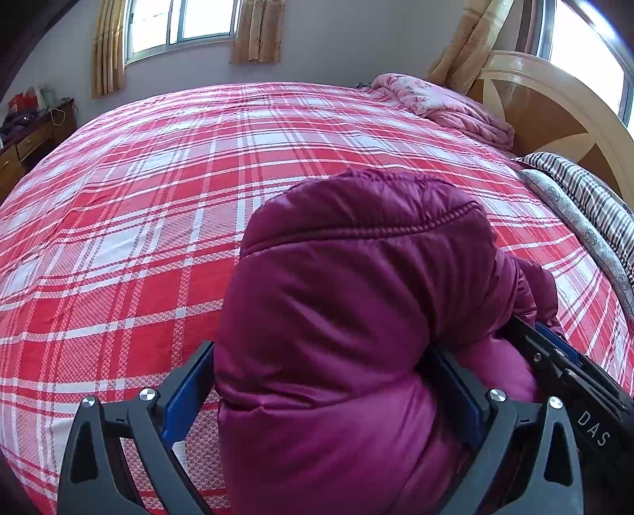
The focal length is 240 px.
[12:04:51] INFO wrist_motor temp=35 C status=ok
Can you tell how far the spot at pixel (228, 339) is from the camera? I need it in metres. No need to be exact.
approx. 0.08 m
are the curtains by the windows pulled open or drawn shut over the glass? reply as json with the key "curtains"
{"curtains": "open"}
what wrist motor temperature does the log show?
the log shows a wrist motor temperature of 35 c.
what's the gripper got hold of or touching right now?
a puffy magenta padded item
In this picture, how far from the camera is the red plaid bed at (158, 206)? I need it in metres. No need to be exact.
approx. 0.19 m
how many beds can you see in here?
there is one bed.
